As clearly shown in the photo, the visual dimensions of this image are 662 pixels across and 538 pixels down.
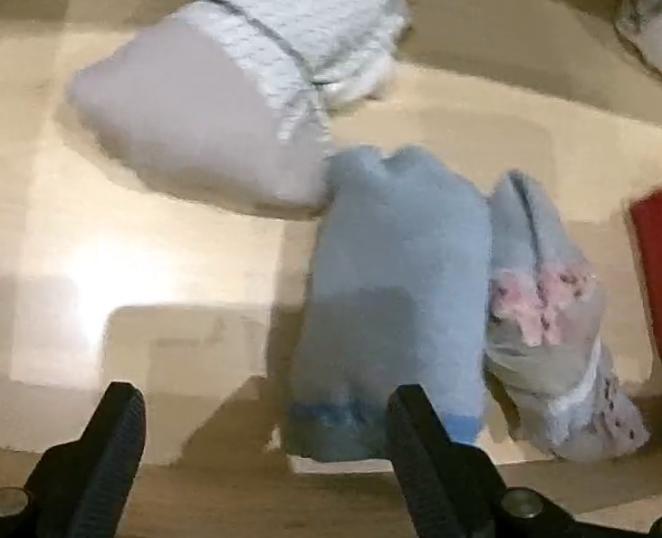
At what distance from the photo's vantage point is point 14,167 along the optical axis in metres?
0.177

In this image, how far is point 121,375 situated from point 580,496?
0.532 feet

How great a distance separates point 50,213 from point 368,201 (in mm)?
111

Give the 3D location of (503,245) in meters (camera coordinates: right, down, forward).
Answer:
(0.057, -0.007, 0.177)

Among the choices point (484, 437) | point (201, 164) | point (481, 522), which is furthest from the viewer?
point (484, 437)

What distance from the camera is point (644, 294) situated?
241 mm

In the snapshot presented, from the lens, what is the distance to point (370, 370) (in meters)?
0.166

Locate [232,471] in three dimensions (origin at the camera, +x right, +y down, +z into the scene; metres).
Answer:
(-0.033, 0.071, 0.184)

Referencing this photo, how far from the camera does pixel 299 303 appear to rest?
198mm

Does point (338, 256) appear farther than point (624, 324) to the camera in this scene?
No

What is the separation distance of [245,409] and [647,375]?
0.627 feet

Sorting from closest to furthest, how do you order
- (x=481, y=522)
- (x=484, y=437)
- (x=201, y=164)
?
(x=481, y=522)
(x=201, y=164)
(x=484, y=437)

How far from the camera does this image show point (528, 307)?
0.176 m

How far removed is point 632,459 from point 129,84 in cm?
24.6

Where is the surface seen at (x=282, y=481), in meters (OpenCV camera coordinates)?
(-0.015, 0.072, 0.178)

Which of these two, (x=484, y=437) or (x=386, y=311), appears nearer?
(x=386, y=311)

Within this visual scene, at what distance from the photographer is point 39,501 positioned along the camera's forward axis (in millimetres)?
71

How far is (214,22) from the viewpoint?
156 mm

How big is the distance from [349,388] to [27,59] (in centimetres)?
16.9

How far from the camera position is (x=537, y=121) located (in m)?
0.233

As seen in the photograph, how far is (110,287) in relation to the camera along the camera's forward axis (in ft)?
0.596

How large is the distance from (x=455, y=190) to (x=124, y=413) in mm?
118
